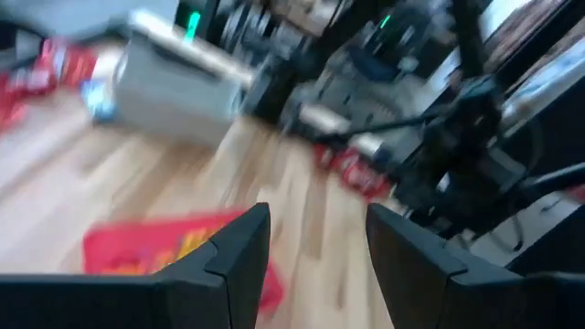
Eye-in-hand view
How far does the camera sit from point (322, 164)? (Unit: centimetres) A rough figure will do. 67 centimetres.
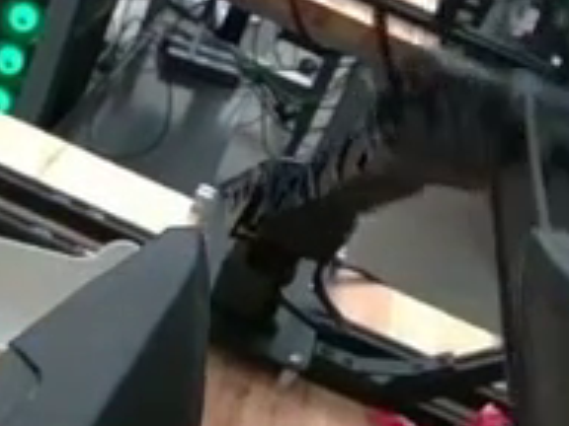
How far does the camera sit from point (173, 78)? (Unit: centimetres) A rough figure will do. 280 centimetres.
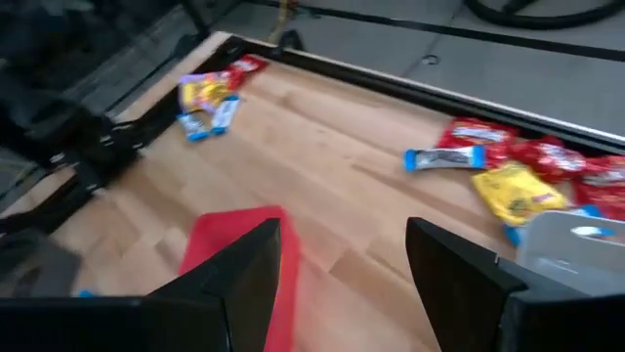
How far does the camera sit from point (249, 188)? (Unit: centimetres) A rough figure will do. 48 centimetres.
